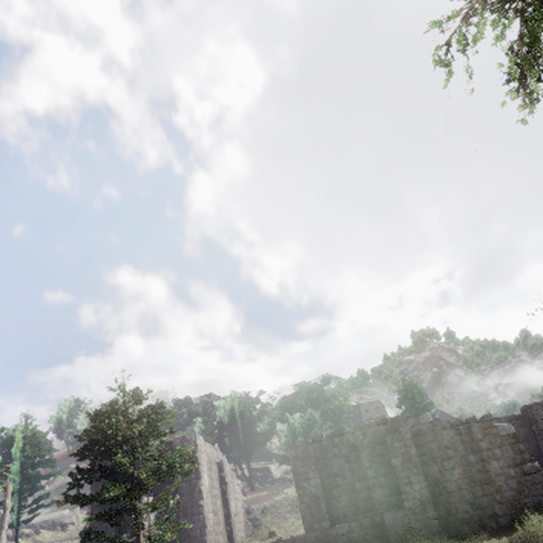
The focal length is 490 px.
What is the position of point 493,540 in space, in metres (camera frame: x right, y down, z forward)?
(9.29, 11.38, 20.09)

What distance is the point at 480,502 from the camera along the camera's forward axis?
22.7 m

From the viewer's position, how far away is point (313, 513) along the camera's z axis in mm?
23956

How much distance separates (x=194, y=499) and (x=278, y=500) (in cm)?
2155

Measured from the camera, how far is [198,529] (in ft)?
79.1

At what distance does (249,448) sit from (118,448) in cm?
5282

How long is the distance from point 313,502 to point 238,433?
41.6 m

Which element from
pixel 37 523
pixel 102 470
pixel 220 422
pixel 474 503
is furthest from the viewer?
pixel 220 422

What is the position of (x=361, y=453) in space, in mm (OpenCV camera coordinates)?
(4620, 9468, 24863)

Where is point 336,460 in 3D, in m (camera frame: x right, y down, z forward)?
(3.38, 9.91, 25.00)

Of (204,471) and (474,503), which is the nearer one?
(474,503)

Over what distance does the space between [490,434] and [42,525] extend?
5294 cm

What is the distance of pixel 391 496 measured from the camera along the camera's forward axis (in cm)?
2367

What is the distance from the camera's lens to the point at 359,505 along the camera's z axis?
940 inches

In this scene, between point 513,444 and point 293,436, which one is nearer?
point 513,444

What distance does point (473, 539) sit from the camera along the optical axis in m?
21.0

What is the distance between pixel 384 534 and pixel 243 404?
4471cm

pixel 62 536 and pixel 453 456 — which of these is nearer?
pixel 453 456

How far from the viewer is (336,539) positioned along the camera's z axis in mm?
23272

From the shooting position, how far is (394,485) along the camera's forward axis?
78.3 ft

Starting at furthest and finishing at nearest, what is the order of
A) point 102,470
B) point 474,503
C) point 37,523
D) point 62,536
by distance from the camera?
point 37,523 → point 62,536 → point 474,503 → point 102,470

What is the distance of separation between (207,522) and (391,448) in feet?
32.9

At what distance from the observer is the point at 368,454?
24.7m
